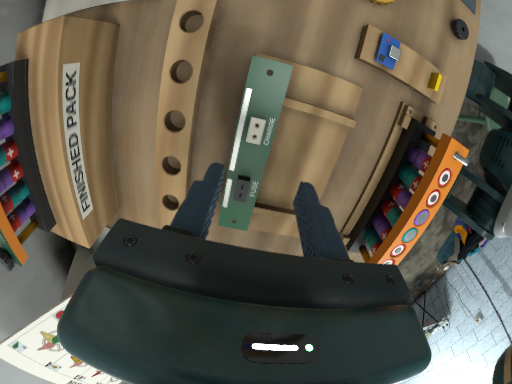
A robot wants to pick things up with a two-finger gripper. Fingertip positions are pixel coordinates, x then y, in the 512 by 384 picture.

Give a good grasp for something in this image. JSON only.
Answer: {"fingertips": [[451, 10], [461, 48]]}

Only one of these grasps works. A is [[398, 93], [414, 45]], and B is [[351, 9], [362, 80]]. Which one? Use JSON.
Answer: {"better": "A", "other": "slips"}

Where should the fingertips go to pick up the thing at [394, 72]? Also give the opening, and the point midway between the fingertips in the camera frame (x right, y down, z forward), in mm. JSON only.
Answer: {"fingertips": [[398, 92], [412, 42]], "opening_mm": 59, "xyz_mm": [148, -124, 145]}

